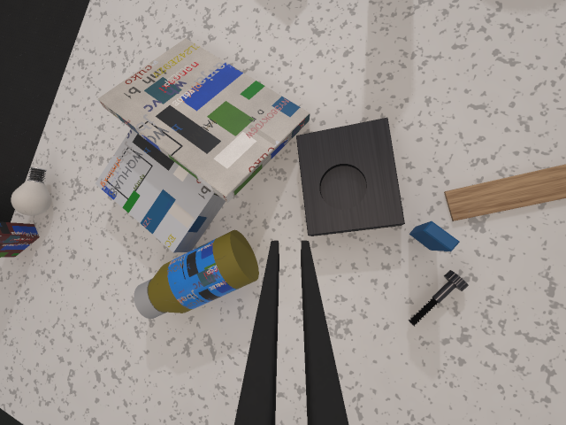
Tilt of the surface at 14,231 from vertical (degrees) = 0
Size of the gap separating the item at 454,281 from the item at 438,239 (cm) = 1.7
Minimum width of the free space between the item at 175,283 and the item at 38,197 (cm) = 14.1
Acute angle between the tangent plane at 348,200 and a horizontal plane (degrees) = 0
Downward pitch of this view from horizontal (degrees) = 74
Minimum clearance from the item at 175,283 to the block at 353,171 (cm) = 5.0
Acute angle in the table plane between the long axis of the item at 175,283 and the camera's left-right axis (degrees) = 24
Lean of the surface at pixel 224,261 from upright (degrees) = 89
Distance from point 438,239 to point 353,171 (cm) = 8.0
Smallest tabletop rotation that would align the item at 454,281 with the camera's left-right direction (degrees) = 45
